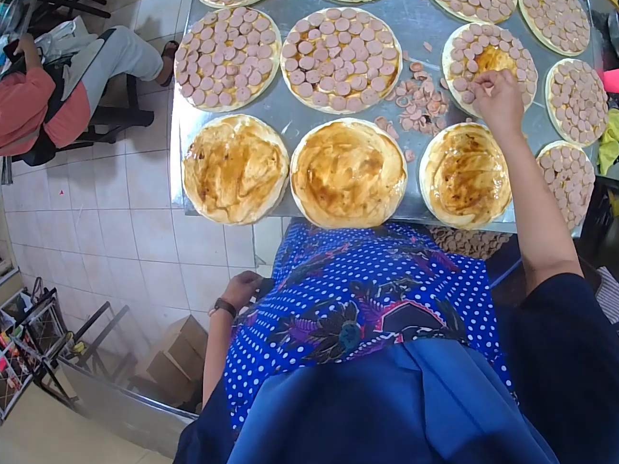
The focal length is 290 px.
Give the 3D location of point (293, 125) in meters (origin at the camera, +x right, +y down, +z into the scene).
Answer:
(-0.032, -0.184, 0.487)

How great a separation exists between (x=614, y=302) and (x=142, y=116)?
2.019 meters

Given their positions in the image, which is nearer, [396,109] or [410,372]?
[410,372]

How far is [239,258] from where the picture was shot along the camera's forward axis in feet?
4.723

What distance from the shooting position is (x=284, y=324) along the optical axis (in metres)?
0.221

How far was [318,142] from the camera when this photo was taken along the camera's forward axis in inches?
18.88

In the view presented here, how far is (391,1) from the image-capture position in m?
0.394

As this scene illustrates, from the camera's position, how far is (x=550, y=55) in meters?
0.376

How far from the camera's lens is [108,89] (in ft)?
3.639

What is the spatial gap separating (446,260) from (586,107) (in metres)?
0.531

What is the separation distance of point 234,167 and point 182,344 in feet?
4.333

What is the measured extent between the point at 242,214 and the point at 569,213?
2.209 feet

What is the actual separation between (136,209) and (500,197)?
166.1 cm

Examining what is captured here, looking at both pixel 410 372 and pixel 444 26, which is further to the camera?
pixel 444 26

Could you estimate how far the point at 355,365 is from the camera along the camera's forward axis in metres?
0.193

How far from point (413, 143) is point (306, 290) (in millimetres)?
352

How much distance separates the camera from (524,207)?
0.325m

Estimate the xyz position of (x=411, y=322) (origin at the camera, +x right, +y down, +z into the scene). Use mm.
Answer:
(64, 59, 175)

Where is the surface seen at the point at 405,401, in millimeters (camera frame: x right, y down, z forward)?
(55, 105, 151)

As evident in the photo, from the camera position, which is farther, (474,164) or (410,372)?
(474,164)

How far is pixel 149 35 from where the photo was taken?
3.751 feet
